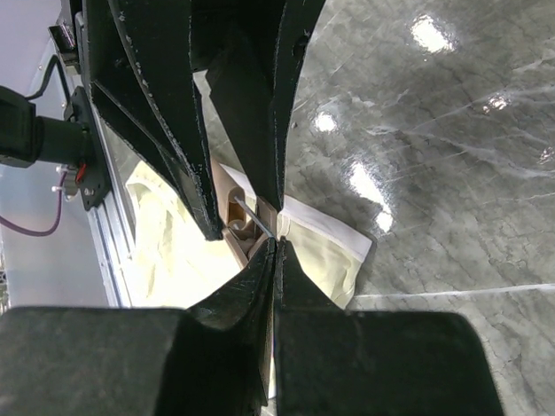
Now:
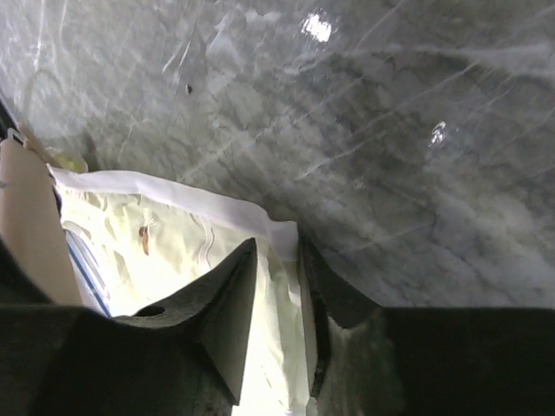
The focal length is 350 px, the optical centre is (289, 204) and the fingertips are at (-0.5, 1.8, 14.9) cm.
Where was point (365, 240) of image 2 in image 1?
[388, 231]
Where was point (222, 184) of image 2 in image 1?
[297, 186]
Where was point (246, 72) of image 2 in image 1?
[341, 126]
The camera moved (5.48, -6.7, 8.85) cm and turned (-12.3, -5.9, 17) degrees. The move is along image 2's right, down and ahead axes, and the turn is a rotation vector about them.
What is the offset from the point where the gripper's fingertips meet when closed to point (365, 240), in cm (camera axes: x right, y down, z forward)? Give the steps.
In image 1: (388, 231)
Lens distortion: small
Corrected for the turn = (388, 231) rotated by (12.3, 5.9, -17) degrees = (422, 119)
Shift in y = 119 - 240 = -121 px
Pixels from centre = 119 - 204 = -85 px
Depth = (focal length * move down - pixels from centre * move ahead) / shift = (350 * (-6.7) - (-85) * 8.85) / (-121) = (-2345 - (-752.25)) / (-121) = -1592.75 / (-121) = 13.2 cm
Right of the camera = (x - centre x) * depth / focal length = (365 - 289) * 13.2 / 350 = 2.9 cm
Down from the camera = (y - centre y) * depth / focal length = (240 - 204) * 13.2 / 350 = 1.4 cm
From the fingertips = (right, down, depth) - fingertips = (2.9, 1.4, 13.2) - (-0.5, 1.8, 14.9) = (3.4, -0.4, -1.7) cm
If I closed now, would that point be between the fingertips? maybe
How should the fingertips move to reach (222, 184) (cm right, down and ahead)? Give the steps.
In image 1: (297, 186)
Lens distortion: small
Corrected for the turn = (297, 186) rotated by (12.3, 5.9, -17) degrees = (316, 102)
Shift in x = 316 - 222 = 94 px
Pixels from centre = 316 - 289 = 27 px
Depth = (focal length * move right - pixels from centre * move ahead) / shift = (350 * 5.48 - 27 * 8.85) / 94 = (1918 - 238.95) / 94 = 1679.05 / 94 = 17.9 cm
Right of the camera = (x - centre x) * depth / focal length = (222 - 289) * 17.9 / 350 = -3.4 cm
Down from the camera = (y - centre y) * depth / focal length = (184 - 204) * 17.9 / 350 = -1.0 cm
From the fingertips = (right, down, depth) - fingertips = (-3.4, -1.0, 17.9) - (-0.5, 1.8, 14.9) = (-2.9, -2.8, 3.0) cm
If I closed now, would that point be between the fingertips? no
